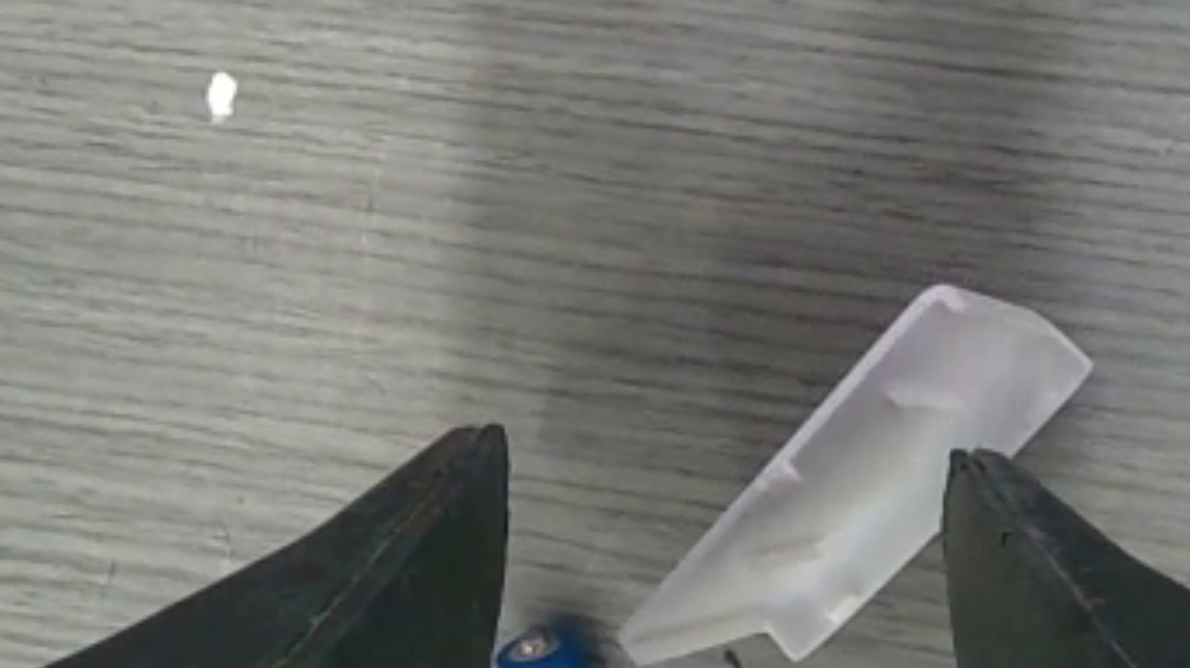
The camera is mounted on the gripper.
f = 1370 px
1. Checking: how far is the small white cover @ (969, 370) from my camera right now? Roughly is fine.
15 cm.
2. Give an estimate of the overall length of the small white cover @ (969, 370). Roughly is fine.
6 cm.
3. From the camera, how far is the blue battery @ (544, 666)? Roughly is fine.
16 cm.
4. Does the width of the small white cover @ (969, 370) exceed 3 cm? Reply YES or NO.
NO.
